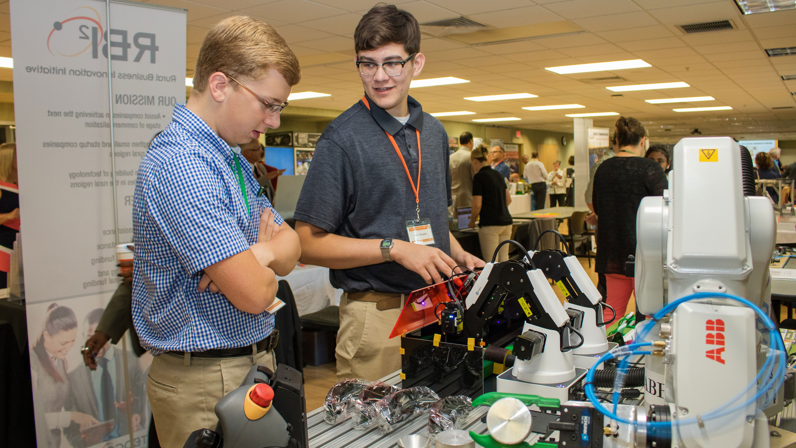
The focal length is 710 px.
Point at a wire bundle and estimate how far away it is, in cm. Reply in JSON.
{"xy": [715, 412], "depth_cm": 108.4}
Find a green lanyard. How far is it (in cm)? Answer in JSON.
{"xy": [240, 179], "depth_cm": 157.9}
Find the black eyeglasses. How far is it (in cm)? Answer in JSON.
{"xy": [386, 66], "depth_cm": 186.1}
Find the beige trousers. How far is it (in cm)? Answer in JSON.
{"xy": [366, 340], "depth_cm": 187.5}
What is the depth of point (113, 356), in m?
2.74
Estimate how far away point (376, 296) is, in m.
1.90
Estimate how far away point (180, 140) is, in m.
1.44
